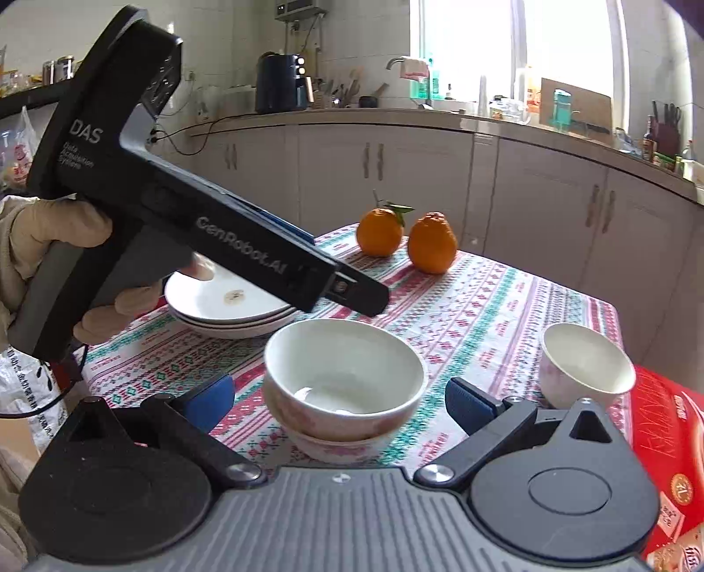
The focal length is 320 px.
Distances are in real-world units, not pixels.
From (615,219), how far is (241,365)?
112.0 cm

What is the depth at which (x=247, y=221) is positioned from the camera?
104 millimetres

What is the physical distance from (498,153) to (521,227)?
0.848ft

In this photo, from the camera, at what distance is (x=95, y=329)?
135 millimetres

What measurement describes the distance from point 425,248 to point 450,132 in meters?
0.730

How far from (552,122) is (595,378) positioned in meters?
1.232

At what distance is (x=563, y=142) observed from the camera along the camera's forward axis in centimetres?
73.7

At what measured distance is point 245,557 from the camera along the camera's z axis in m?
0.034

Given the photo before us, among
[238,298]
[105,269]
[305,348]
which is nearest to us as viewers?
[105,269]

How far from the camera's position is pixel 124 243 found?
119 mm

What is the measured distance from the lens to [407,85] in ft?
4.505

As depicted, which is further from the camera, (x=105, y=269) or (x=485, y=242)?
(x=485, y=242)

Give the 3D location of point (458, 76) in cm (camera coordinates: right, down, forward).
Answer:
(59.0, -113.1, 128.3)

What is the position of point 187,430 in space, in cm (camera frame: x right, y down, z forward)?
(-3.9, 3.3, 7.3)

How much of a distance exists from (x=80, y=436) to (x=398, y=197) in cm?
123.7

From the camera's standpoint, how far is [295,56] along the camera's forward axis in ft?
3.947

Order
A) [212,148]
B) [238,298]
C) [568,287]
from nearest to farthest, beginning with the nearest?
[238,298]
[568,287]
[212,148]

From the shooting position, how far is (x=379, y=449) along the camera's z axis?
205mm

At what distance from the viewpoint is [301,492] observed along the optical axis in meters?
0.050

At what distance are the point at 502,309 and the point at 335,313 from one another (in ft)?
0.752

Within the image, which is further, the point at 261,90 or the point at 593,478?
the point at 261,90

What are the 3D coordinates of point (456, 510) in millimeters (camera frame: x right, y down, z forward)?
(19, 34, 43)

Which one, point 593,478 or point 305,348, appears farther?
point 305,348
